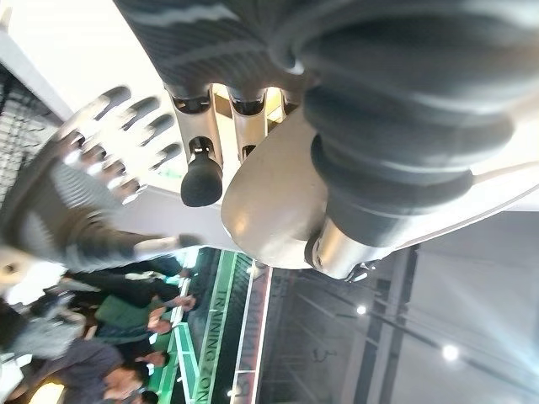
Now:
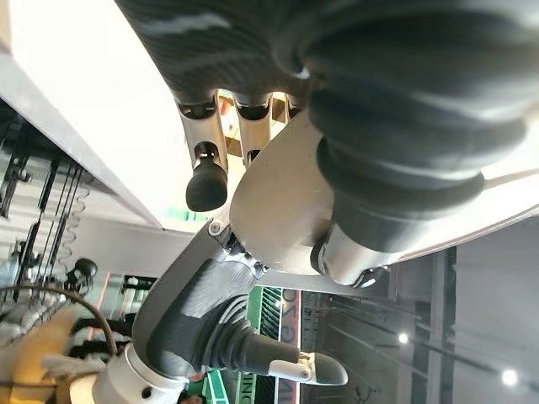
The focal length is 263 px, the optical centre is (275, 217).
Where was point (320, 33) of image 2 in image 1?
on the gripper
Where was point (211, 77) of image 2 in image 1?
on the gripper
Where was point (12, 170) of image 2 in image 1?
out of view
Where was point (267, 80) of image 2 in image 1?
on the gripper
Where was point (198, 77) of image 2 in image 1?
on the gripper
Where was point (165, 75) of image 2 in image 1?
on the gripper
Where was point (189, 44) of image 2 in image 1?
on the gripper
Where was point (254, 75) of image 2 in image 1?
on the gripper
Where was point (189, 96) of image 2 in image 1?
on the gripper
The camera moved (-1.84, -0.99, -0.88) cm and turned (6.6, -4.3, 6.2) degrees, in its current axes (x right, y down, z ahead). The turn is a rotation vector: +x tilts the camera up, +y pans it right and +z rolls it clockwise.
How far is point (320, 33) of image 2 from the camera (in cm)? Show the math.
Same point in image 1: it moves with the camera, so can't triangulate
Estimated depth ~ 5.3 cm
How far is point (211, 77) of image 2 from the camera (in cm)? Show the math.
Same point in image 1: it moves with the camera, so can't triangulate
Estimated depth ~ 8.5 cm
